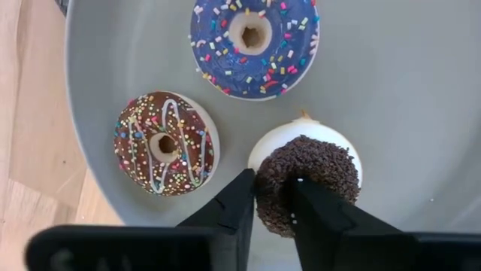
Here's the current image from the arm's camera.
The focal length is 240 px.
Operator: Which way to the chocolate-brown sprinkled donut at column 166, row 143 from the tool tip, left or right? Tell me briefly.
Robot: Left for the chocolate-brown sprinkled donut at column 166, row 143.
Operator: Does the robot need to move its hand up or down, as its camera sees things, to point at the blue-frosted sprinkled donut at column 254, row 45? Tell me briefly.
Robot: Direction: up.
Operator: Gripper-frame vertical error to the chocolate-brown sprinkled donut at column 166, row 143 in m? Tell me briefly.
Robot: Approximately 0.017 m up.
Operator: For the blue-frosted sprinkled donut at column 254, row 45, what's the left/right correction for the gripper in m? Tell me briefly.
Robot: About 0.006 m to the left.
